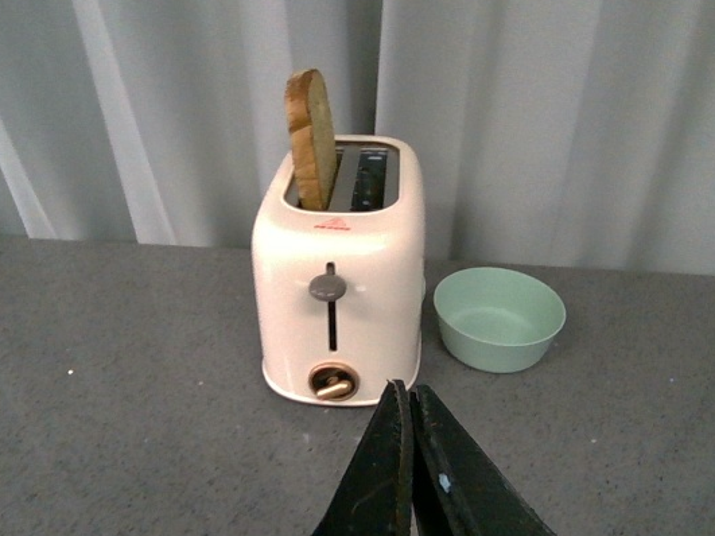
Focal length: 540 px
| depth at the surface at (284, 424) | 43.1 cm |
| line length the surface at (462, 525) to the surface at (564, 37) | 53.7 cm |
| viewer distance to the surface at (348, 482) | 7.0 cm |
